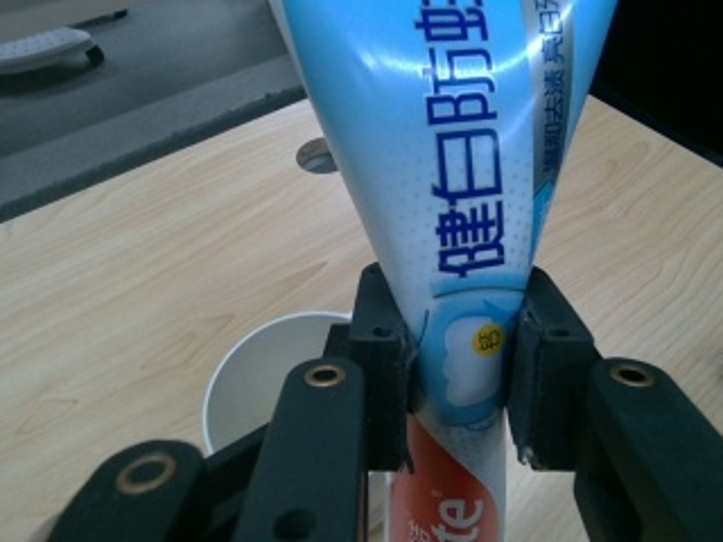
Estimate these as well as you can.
Along the viewing direction, how far away is the point at column 633, row 430? No need to be exact. Tell me briefly.
=> Somewhere near 6 centimetres.
Along the viewing direction, how far away is the point at column 220, row 95? No need to be exact. Tell me briefly.
=> Somewhere near 160 centimetres.
Along the viewing direction, how far away is the point at column 520, row 432? No need to be exact. Tell me briefly.
=> Somewhere near 8 centimetres.
Along the viewing direction, how far away is the point at column 317, row 186? No need to be exact. Tell me briefly.
=> Somewhere near 40 centimetres.
Along the viewing direction, how far away is the point at column 143, row 91? No need to be exact. Tell me briefly.
=> Somewhere near 164 centimetres.
Along the viewing direction, how far away is the point at column 64, row 366? No need to be exact. Tell me briefly.
=> Somewhere near 32 centimetres.
